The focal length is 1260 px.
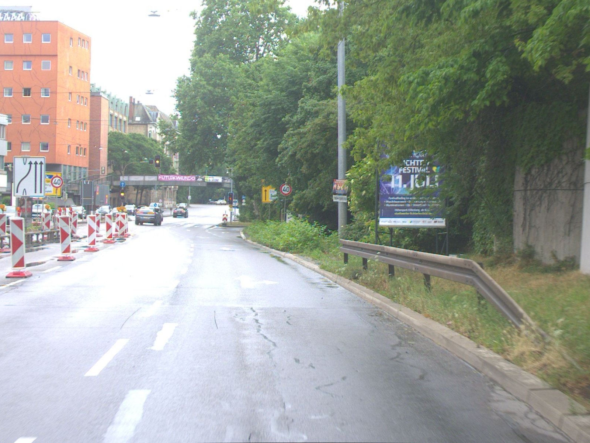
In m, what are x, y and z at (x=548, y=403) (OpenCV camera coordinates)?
(1.84, 1.31, 9.16)

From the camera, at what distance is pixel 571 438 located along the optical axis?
8.28 metres

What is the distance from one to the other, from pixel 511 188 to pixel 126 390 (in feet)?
58.1

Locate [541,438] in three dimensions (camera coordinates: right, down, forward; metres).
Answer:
(1.65, 1.44, 8.47)

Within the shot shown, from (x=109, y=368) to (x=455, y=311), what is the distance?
5.77 metres

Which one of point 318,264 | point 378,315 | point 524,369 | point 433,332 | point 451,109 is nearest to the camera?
point 524,369

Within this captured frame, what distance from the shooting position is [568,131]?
21.2 metres

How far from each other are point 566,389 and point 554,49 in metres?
8.13

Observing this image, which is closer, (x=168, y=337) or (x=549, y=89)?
(x=168, y=337)

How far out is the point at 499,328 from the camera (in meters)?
13.3

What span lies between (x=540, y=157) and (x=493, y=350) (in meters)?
9.95

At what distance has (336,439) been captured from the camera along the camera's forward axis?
833cm

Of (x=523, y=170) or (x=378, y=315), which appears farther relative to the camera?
(x=523, y=170)

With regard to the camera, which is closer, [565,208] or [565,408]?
[565,408]

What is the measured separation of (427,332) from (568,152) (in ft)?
22.6

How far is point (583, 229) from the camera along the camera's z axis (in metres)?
21.0

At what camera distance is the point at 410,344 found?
1404 cm

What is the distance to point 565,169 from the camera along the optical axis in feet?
70.3

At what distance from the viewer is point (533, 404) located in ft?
31.5

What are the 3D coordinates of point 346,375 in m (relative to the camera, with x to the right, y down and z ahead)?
(0.46, 1.36, 11.25)

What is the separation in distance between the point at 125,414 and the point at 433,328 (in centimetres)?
693

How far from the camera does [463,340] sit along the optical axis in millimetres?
13451

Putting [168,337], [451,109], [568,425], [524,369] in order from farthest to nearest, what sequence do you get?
[451,109]
[168,337]
[524,369]
[568,425]
